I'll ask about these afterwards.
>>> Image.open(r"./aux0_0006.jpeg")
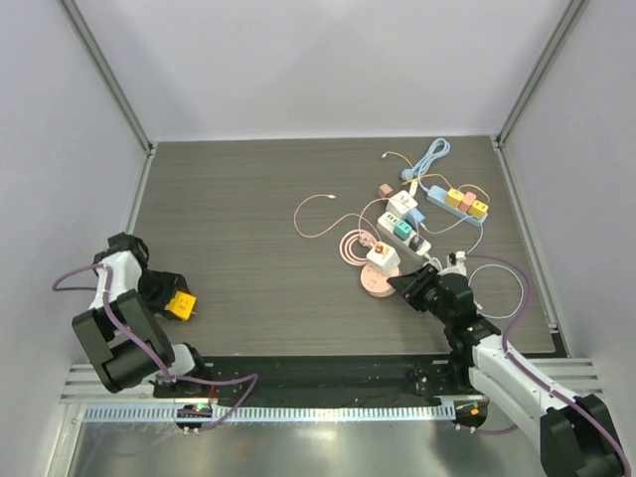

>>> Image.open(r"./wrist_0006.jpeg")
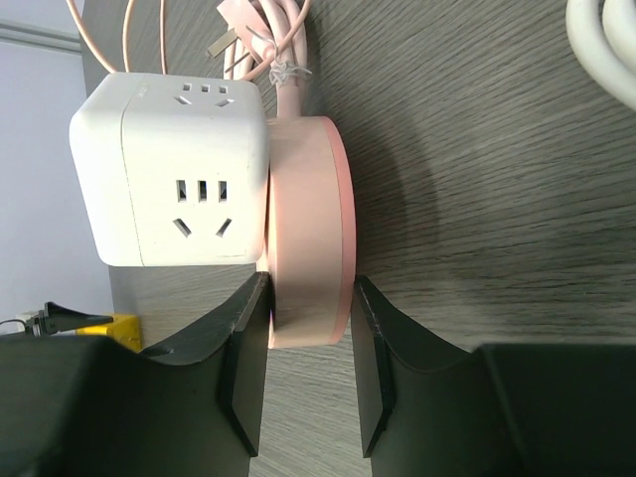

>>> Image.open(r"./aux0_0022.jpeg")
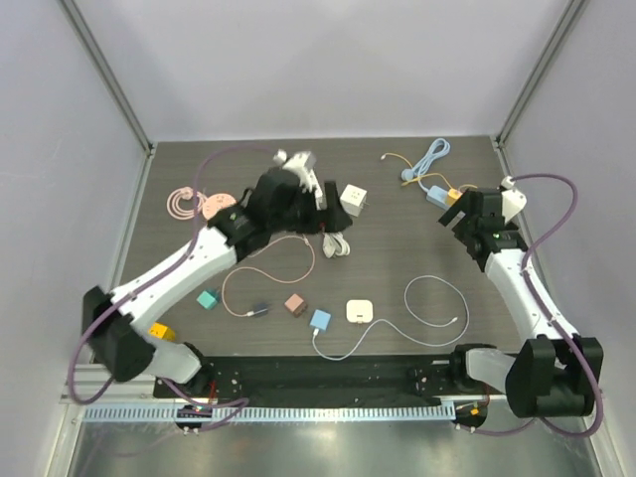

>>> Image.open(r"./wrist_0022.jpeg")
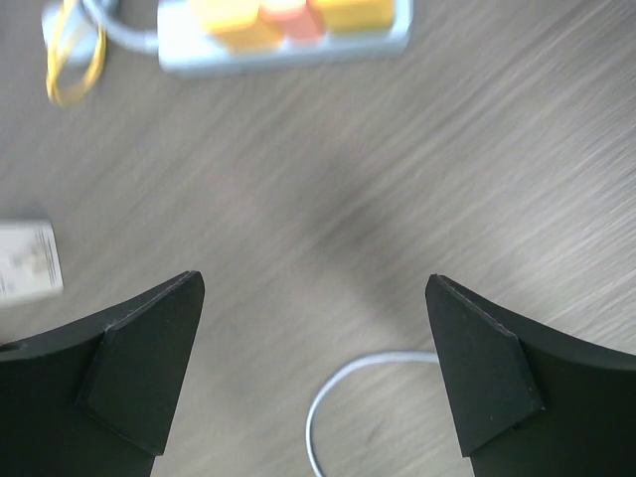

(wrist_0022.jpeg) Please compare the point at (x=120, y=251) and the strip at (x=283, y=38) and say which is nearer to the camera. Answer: I'd say the strip at (x=283, y=38).
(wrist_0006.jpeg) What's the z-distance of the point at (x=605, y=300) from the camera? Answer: Somewhere near 4 inches.
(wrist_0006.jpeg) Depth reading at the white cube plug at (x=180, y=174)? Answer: It's 5 inches away.
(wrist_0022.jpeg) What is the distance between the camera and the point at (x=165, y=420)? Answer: Roughly 5 inches from the viewpoint.
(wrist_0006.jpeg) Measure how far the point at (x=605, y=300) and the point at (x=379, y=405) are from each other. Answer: Looks like 3 inches.
